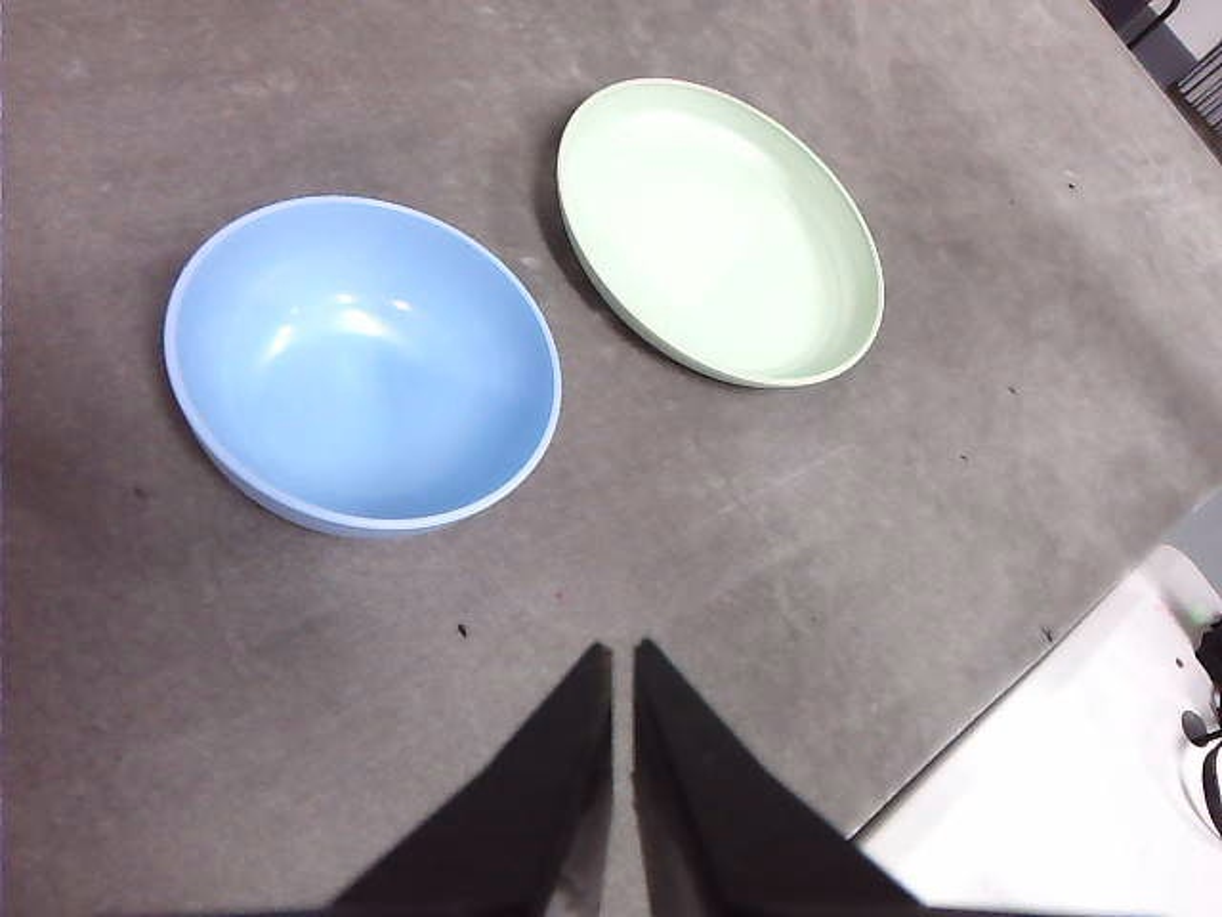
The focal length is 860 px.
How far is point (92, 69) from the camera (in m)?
0.37
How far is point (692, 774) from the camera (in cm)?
8.5
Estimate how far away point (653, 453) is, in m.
0.41
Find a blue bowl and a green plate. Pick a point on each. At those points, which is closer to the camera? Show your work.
Blue bowl: at (363, 363), depth ≈ 35.3 cm
Green plate: at (711, 228), depth ≈ 49.1 cm
Depths: 35.3 < 49.1
Closer to the camera: blue bowl
